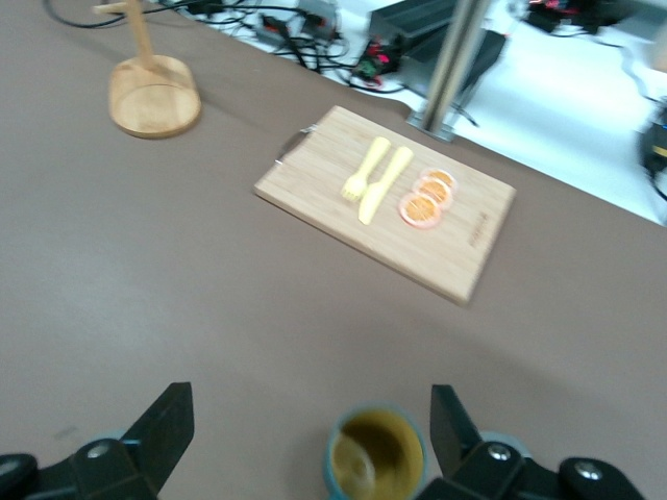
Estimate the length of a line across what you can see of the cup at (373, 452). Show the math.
Real size ≈ 8.3 cm
Opposite edges: (325, 452), (425, 452)
Size in pixels = 425 - 325 = 100 px
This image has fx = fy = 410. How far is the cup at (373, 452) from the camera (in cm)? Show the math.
Depth = focal length · real size / size in pixels = 410 · 8.3 / 100 = 34.0 cm
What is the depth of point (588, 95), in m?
0.863
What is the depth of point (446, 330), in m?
0.502
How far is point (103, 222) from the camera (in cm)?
53.2
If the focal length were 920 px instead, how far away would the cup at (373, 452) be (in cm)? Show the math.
Depth = focal length · real size / size in pixels = 920 · 8.3 / 100 = 76.4 cm
